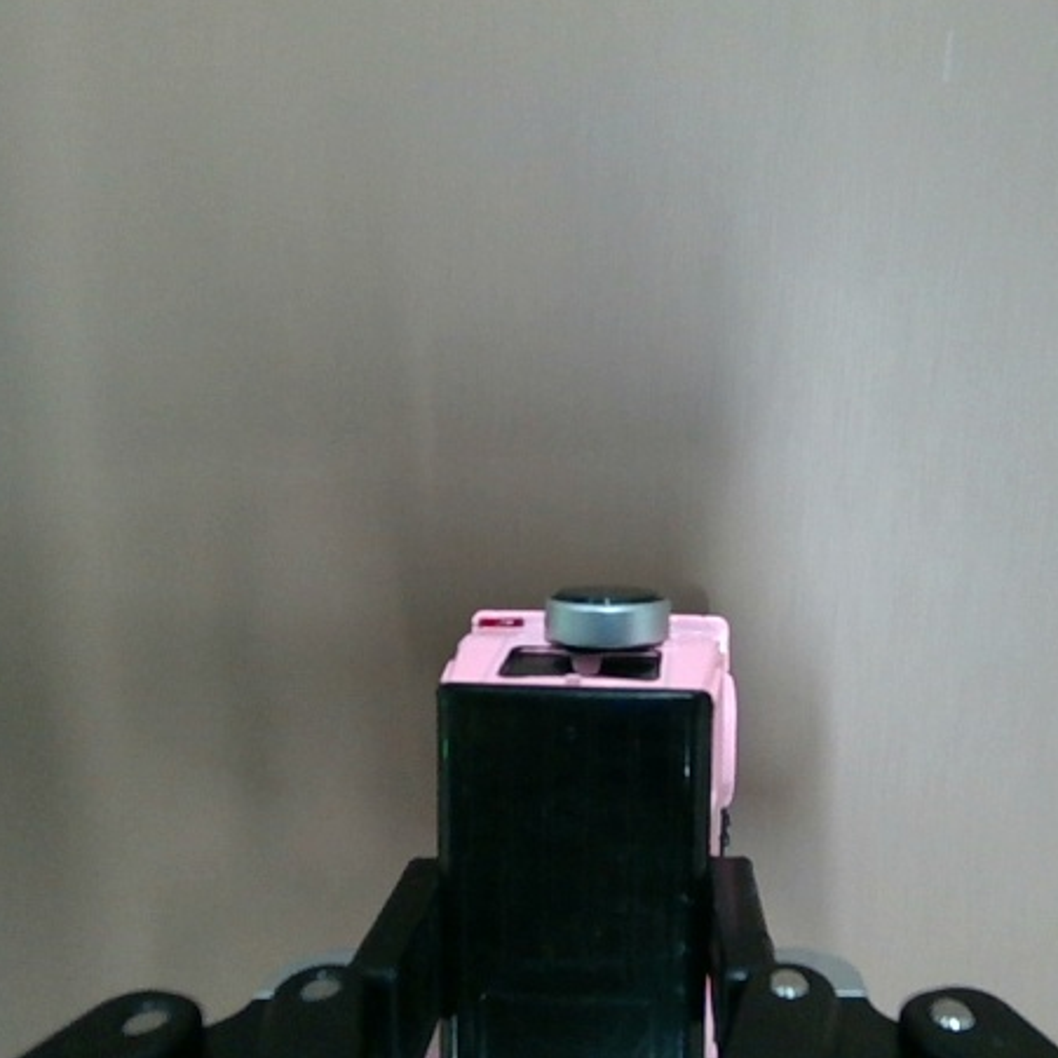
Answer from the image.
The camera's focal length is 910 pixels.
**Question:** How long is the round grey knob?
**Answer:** I make the round grey knob about 0.7 in.

